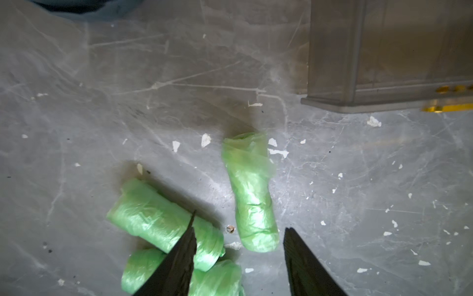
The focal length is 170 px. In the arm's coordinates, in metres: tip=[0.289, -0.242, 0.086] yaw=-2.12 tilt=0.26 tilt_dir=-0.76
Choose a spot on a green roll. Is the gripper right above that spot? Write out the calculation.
Green roll: at (248, 165)
Where the gripper would land: (234, 192)
Error right in the image ≈ 0.011 m
Error up in the image ≈ 0.026 m
Image right, in the arm's axes = (cos(yaw), sin(yaw)) = (cos(-2.12), sin(-2.12)) = (-0.522, -0.853)
Image up, in the arm's axes = (-sin(yaw), cos(yaw)) = (0.853, -0.522)
Move = error right × image right + error up × image up = 0.011 × (-0.522, -0.853) + 0.026 × (0.853, -0.522) = (0.016, -0.023) m
New position = tip + move = (0.289, -0.242) + (0.016, -0.023) = (0.305, -0.265) m
Distance to move = √(0.016² + (-0.023)²) = 0.028 m
Lined up (within 0.02 m)? 0.028 ≥ 0.02, so no
